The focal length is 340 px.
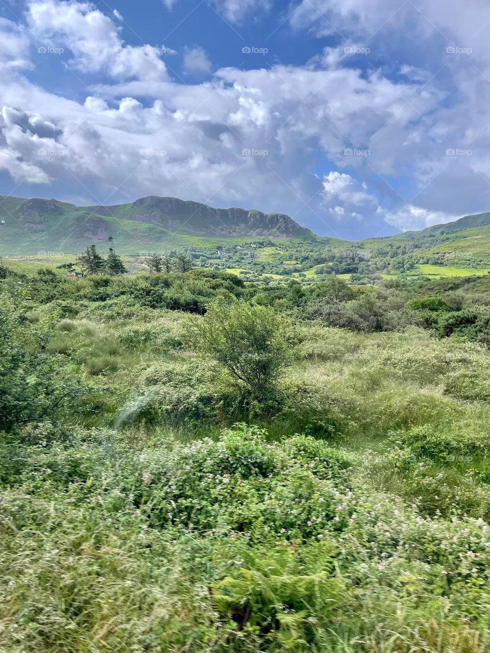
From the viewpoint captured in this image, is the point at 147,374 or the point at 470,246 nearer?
the point at 147,374

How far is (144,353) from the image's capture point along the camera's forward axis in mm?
12820

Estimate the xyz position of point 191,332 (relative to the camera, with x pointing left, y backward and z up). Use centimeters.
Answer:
(153, -977, -17)

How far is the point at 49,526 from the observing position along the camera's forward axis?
2902 millimetres

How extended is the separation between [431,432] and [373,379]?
3.70m

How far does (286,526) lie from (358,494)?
1.08 m

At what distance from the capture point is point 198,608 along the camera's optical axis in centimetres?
230

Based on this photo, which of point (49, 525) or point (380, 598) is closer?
point (380, 598)

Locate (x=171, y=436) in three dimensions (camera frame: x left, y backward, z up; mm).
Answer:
(1202, -5555, -1801)

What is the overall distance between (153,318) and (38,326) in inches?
557

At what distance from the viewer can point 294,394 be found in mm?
8906

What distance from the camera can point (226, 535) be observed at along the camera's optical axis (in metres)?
3.36

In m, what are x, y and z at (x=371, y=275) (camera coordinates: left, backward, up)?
(-17.27, -46.41, 6.99)

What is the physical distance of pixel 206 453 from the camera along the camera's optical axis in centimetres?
473

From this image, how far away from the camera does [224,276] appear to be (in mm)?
39281

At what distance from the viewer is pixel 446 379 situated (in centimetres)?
1091

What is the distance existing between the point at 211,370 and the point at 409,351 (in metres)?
8.84

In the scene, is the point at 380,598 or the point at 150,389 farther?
the point at 150,389

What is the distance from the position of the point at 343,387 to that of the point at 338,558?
22.8ft

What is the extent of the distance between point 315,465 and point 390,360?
349 inches

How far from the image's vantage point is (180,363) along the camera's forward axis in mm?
10836

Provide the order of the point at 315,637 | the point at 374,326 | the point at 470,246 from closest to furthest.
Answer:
the point at 315,637 → the point at 374,326 → the point at 470,246

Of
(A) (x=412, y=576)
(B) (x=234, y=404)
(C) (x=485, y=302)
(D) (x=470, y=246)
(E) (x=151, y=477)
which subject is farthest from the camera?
(D) (x=470, y=246)
